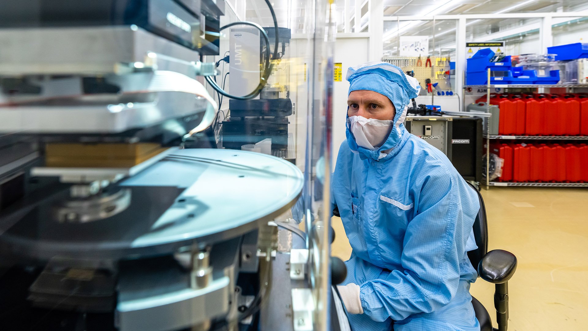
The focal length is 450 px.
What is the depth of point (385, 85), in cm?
150.1
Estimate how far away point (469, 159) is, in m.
3.956
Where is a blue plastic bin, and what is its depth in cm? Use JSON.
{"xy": [483, 66], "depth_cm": 411.2}
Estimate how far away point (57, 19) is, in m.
0.840
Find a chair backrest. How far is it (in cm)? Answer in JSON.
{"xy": [479, 233], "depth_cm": 153.1}
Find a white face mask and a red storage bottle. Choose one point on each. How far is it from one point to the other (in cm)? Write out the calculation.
White face mask: pixel (370, 131), depth ≈ 149.6 cm
Red storage bottle: pixel (571, 114), depth ≈ 401.6 cm
Offset across the image ≈ 224.1 cm
Depth offset = 401.6 - 149.6 = 252.0 cm
Distance = √(offset across the image² + depth offset²) = √(224.1² + 252.0²) = 337.2 cm
